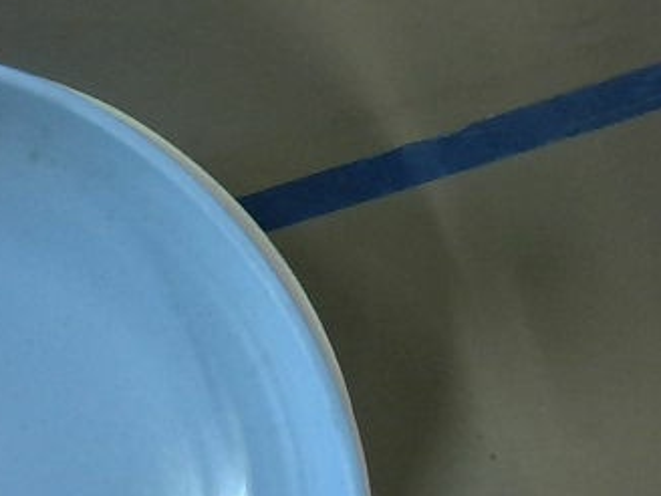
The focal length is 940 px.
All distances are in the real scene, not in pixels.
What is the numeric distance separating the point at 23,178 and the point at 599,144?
126 mm

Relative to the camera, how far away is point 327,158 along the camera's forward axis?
0.722 ft

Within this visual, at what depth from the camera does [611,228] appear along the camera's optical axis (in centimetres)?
21.4

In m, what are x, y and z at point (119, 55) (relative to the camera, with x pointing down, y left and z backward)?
(-0.046, 0.050, -0.224)

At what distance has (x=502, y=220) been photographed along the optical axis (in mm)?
216

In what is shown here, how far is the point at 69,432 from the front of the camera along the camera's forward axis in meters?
0.216

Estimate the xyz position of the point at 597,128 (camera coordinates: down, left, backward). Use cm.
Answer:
(-2.7, -6.0, -21.2)

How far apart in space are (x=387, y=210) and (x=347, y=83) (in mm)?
31

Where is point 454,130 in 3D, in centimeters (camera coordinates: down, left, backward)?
(-2.7, -2.8, -21.6)

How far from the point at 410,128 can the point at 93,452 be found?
4.15 inches

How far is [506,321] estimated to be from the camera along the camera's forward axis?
0.717 ft

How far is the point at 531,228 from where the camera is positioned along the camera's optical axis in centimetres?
21.6

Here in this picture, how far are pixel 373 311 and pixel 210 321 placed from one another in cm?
4.1

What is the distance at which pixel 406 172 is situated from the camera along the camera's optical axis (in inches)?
8.55

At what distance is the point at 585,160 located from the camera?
21.3cm

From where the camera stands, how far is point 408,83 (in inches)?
8.51

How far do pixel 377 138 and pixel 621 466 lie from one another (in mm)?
96

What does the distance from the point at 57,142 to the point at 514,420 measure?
0.397ft
